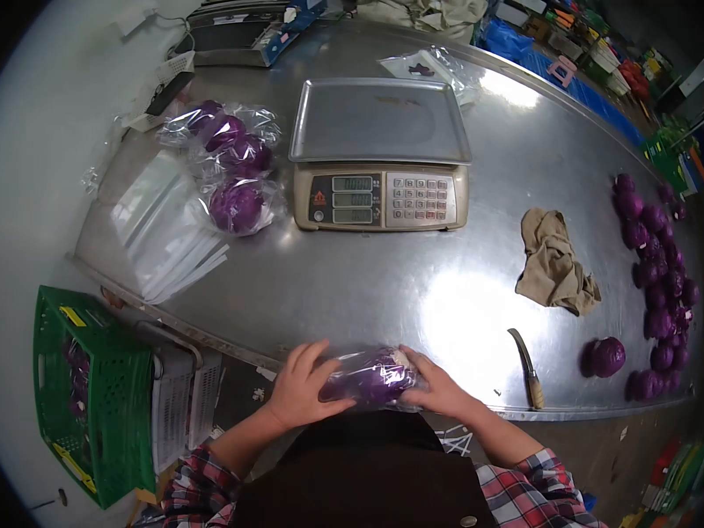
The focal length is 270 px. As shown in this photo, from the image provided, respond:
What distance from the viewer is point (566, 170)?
571 millimetres

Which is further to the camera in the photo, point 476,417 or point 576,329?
point 576,329

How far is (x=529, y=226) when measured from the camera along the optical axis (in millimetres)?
520

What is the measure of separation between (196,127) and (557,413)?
1.07 metres

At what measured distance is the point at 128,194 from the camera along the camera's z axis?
0.57m

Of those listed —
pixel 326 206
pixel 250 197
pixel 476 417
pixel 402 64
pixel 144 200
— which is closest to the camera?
pixel 476 417

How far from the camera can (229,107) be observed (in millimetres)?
561

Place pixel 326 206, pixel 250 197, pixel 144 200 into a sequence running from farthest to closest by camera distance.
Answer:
pixel 144 200, pixel 326 206, pixel 250 197

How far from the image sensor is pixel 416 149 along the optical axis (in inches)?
18.37

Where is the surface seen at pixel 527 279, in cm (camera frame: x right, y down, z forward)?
(38.0, 3.3, 49.8)

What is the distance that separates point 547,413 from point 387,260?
49.2 centimetres

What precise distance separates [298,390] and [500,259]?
1.528 ft

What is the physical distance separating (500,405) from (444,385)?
8.42 inches

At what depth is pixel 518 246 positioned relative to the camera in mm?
522

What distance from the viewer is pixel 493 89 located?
4.956ft

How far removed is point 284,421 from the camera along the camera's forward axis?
0.33m

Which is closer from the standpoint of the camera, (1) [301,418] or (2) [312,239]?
(1) [301,418]

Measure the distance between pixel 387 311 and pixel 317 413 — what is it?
229mm

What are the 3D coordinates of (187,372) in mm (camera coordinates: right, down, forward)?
(-656, 424, 867)

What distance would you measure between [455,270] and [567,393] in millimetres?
430

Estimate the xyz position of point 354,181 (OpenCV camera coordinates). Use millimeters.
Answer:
(3, -153, 488)

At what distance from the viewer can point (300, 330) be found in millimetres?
494

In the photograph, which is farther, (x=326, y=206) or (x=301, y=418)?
(x=326, y=206)
